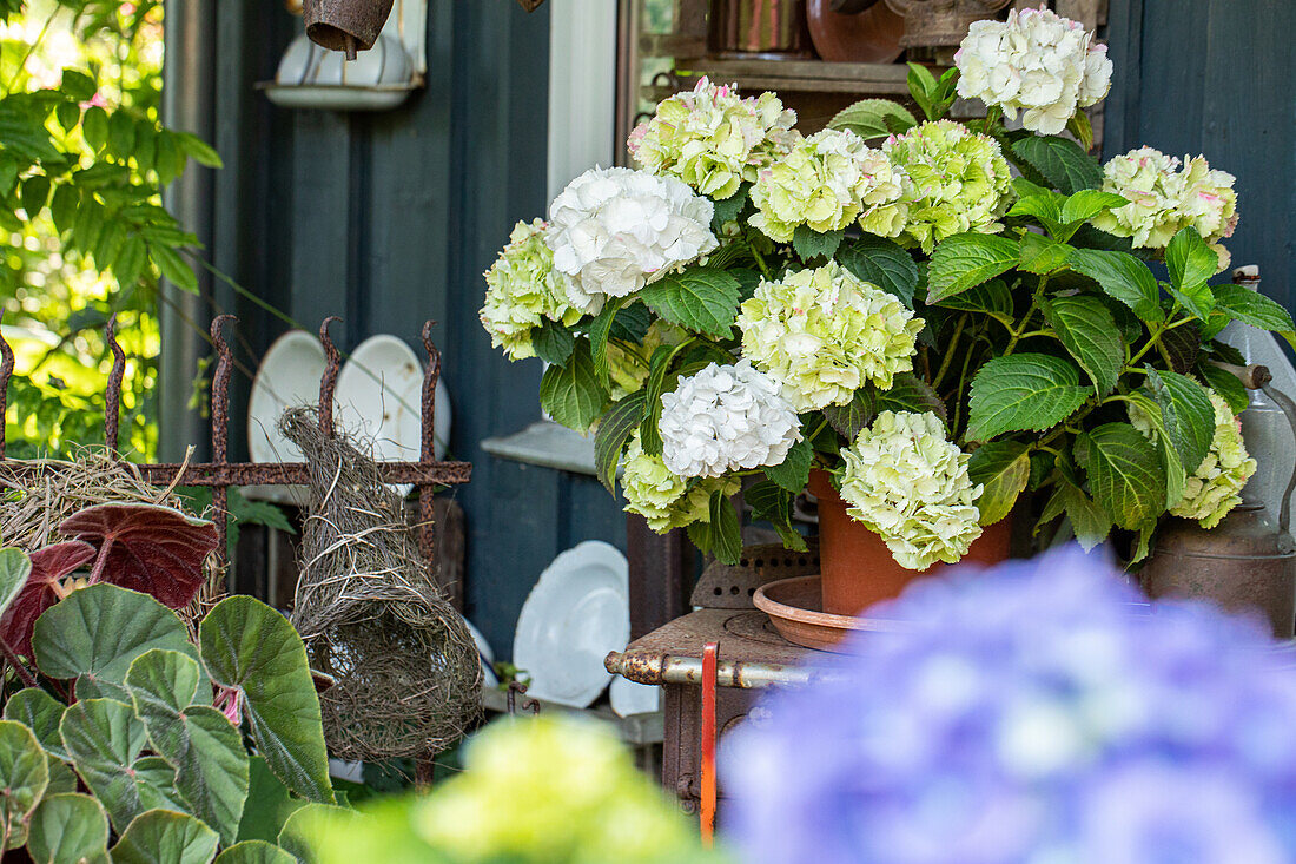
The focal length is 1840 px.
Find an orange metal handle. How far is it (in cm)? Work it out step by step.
Pixel: (709, 744)
Edges: (709, 642), (709, 848)
Apparent size = 848 - 642 = 206 px
Actual size ≈ 19.8 cm
Distance = focal length · actual size / apparent size = 1840 · 19.8 / 206 = 176.9 cm
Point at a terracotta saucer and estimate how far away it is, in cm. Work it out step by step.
Pixel: (812, 617)
Edges: (753, 597), (906, 628)
Apparent size = √((906 - 753)² + (628 - 597)²) = 156 px
Actual size ≈ 15.7 cm
Distance = focal length · actual size / apparent size = 1840 · 15.7 / 156 = 185.2 cm
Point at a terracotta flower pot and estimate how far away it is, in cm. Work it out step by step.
Pixel: (872, 559)
Edges: (820, 554), (1007, 556)
Apparent size = √((1007 - 820)² + (556 - 554)²) = 187 px
Actual size ≈ 18.7 cm
Distance = focal length · actual size / apparent size = 1840 · 18.7 / 187 = 184.0 cm
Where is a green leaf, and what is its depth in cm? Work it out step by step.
Pixel: (270, 687)
Edges: (225, 600), (324, 799)
Apparent size = √((324 - 225)² + (799 - 600)²) = 222 px
Actual size ≈ 17.6 cm
Distance = focal length · actual size / apparent size = 1840 · 17.6 / 222 = 145.9 cm
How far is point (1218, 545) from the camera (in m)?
1.783
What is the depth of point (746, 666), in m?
1.785
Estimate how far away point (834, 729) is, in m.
0.879
